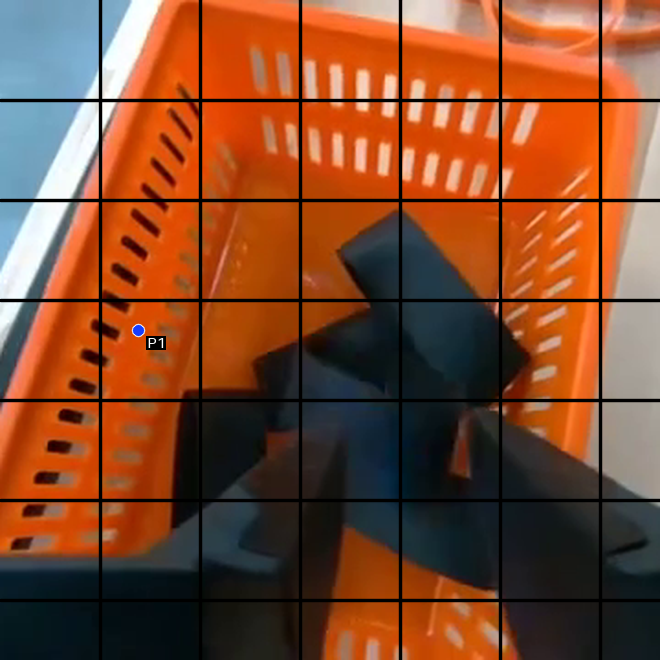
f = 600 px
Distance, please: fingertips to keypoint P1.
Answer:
0.08 m
